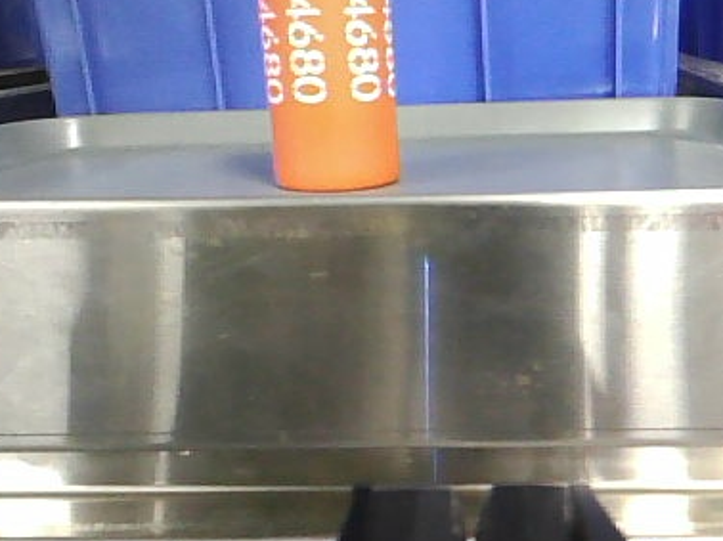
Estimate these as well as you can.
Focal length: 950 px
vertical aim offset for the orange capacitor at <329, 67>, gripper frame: up 1.0 inches
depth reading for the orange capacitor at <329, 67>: 12.8 inches
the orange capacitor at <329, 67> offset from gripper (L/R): left 1.7 inches
